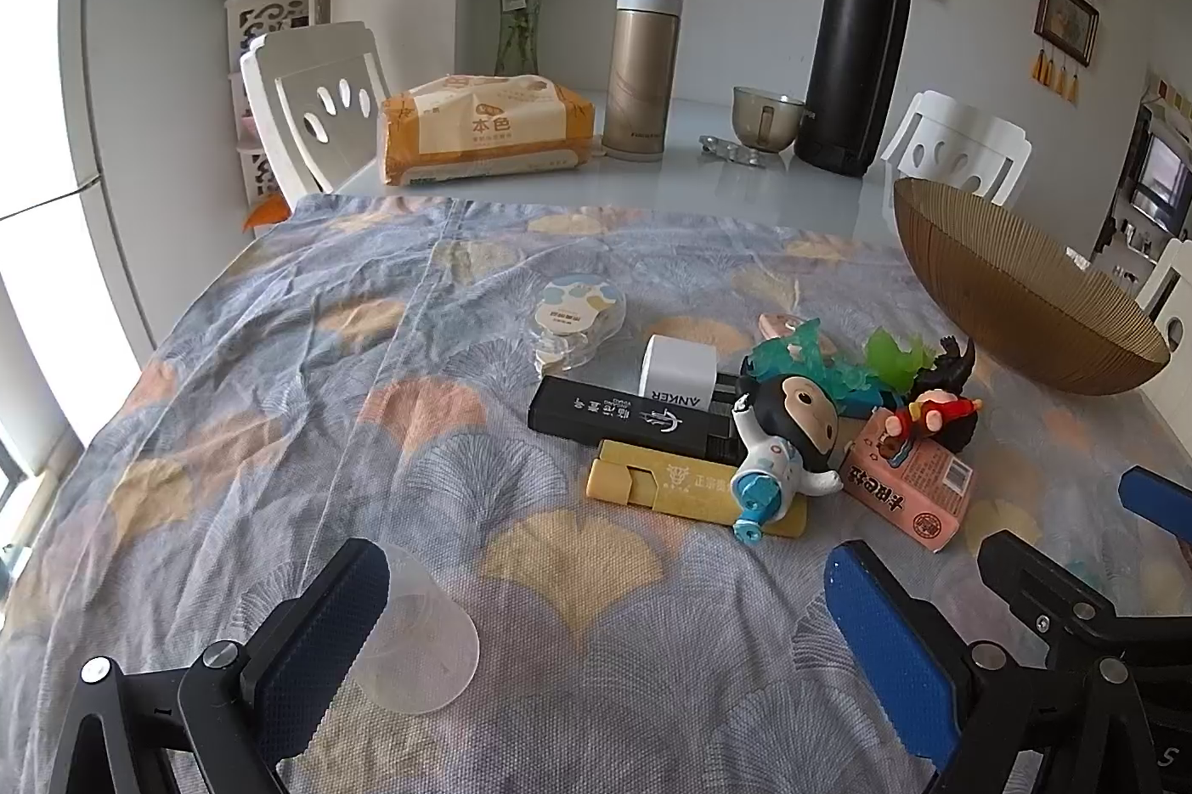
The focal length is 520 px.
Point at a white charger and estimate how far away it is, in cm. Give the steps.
Position in the image: (677, 365)
Edge pixels: (642, 364), (717, 380)
Size in pixels = sqrt((717 - 642)^2 + (380 - 364)^2) = 77 px
Actual size ≈ 3.0 cm
Depth = focal length * actual size / size in pixels = 520 * 3.0 / 77 = 20.3 cm
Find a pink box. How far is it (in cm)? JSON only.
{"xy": [914, 493], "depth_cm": 17.2}
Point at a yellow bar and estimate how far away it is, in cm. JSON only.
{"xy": [677, 493], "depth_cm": 17.6}
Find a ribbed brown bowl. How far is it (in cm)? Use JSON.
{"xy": [1025, 301], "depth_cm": 21.0}
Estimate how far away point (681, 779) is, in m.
0.110
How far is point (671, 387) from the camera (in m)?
0.207
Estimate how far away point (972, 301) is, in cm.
25.0
